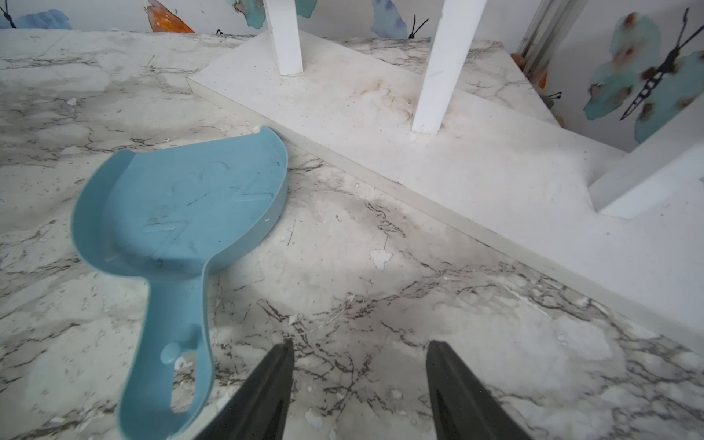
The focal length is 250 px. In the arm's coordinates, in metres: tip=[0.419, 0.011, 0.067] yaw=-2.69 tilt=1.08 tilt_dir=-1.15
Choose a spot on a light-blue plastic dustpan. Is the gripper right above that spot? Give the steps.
Light-blue plastic dustpan: pixel (183, 206)
Where the gripper would land: (349, 374)
Offset right in the picture ≈ -0.129 m
Offset up in the picture ≈ 0.100 m
Picture right, in the arm's axes = (cos(yaw), sin(yaw)) = (cos(-2.69), sin(-2.69)) = (-0.900, -0.436)
Picture up, in the arm's axes = (-sin(yaw), cos(yaw)) = (0.436, -0.900)
Move = offset right × picture right + offset up × picture up = -0.129 × (-0.900, -0.436) + 0.100 × (0.436, -0.900) = (0.160, -0.034) m
Goal = tip + move = (0.419, 0.011) + (0.160, -0.034) = (0.579, -0.023) m
Length of the move = √(0.160² + (-0.034)²) = 0.164 m
Lined up (within 0.02 m)? 0.164 ≥ 0.02, so no
